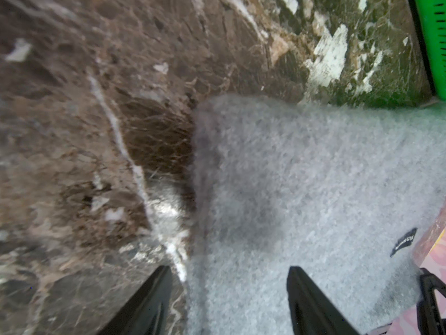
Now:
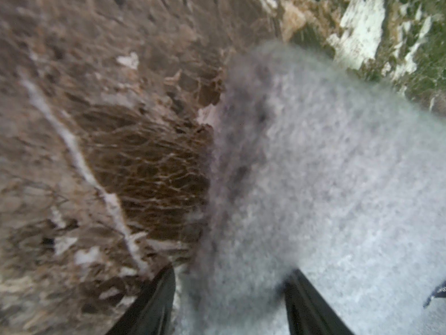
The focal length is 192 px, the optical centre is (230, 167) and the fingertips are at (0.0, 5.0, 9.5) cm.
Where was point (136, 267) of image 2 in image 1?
[149, 227]
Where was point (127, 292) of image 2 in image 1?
[141, 248]
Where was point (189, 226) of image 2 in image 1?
[191, 198]
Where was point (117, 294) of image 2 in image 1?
[133, 249]
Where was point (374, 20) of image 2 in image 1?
[339, 51]
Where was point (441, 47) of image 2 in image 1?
[391, 74]
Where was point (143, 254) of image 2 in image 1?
[156, 218]
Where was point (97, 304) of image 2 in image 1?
[117, 256]
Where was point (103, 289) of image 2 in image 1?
[123, 243]
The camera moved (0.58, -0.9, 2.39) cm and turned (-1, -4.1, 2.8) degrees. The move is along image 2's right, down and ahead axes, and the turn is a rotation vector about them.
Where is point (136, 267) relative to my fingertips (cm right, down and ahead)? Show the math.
In image 1: (149, 227)
Lens distortion: small
Without the rotation = (149, 227) rotated by (1, 4.1, -2.8) degrees = (168, 225)
Disparity in y = 225 - 267 = -42 px
Pixels from centre = 225 - 167 = 58 px
Depth = (focal length × move down - pixels from centre × move ahead) / disparity = (192 × (-0.9) - 58 × 2.39) / (-42) = (-172.8 - 138.62) / (-42) = -311.42 / (-42) = 7.4 cm
Right of the camera ≈ -3.6 cm
Down from the camera ≈ 3.6 cm
From the fingertips = (right, down, depth) - fingertips = (-3.6, 3.6, 7.4) - (0.0, 5.0, 9.5) = (-3.6, -1.4, -2.1) cm
If I closed now, would that point be between the fingertips? no
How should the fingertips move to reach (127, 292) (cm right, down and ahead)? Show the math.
In image 1: (141, 248)
Lens distortion: small
Without the rotation = (141, 248) rotated by (1, 4.1, -2.8) degrees = (162, 246)
Disparity in y = 246 - 292 = -46 px
Pixels from centre = 246 - 167 = 79 px
Depth = (focal length × move down - pixels from centre × move ahead) / disparity = (192 × (-0.9) - 79 × 2.39) / (-46) = (-172.8 - 188.81) / (-46) = -361.61 / (-46) = 7.9 cm
Right of the camera ≈ -4.2 cm
Down from the camera ≈ 4.8 cm
From the fingertips = (right, down, depth) - fingertips = (-4.2, 4.8, 7.9) - (0.0, 5.0, 9.5) = (-4.2, -0.2, -1.6) cm
If I closed now, would that point be between the fingertips? maybe
